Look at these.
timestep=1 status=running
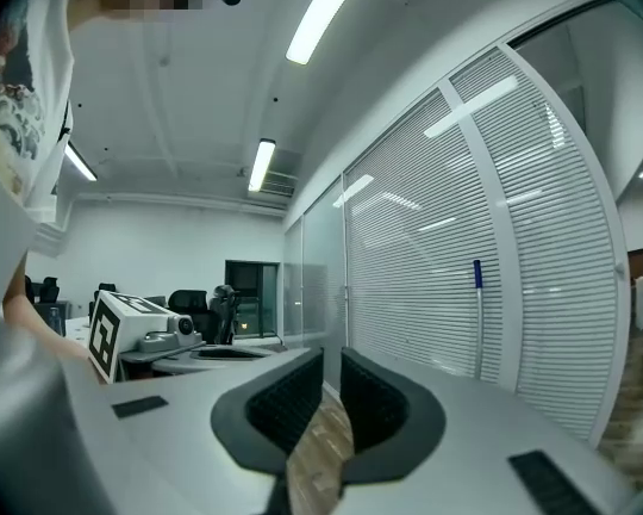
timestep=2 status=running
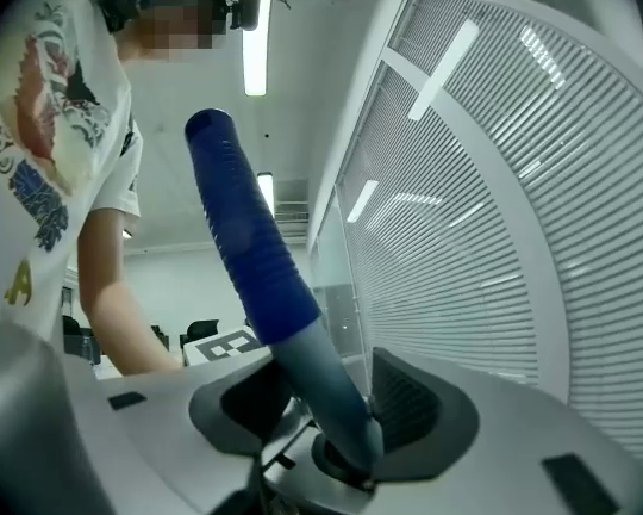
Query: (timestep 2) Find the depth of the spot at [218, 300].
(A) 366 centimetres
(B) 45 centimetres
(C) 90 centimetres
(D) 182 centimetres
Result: (A) 366 centimetres
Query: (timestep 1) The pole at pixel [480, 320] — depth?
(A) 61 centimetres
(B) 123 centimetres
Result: (A) 61 centimetres
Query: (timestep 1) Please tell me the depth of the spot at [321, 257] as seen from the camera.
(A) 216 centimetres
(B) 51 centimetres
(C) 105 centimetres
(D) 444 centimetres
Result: (A) 216 centimetres
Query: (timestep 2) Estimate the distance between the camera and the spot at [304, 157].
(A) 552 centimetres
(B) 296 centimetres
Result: (B) 296 centimetres
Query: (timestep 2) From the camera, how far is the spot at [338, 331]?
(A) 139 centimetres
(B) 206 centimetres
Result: (B) 206 centimetres
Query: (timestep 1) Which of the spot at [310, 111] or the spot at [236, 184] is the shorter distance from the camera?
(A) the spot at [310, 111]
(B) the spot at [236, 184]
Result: (A) the spot at [310, 111]
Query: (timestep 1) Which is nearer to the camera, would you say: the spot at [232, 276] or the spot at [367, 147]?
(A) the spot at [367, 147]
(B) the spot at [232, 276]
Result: (A) the spot at [367, 147]
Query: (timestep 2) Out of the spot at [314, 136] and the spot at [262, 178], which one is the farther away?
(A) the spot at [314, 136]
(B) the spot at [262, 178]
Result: (A) the spot at [314, 136]
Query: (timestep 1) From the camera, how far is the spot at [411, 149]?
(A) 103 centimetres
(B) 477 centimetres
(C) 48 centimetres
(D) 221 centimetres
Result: (A) 103 centimetres
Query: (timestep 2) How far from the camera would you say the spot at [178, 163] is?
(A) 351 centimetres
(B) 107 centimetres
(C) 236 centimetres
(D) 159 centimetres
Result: (C) 236 centimetres
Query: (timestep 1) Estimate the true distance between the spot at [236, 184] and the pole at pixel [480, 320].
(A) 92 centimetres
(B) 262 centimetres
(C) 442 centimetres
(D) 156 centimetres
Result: (C) 442 centimetres
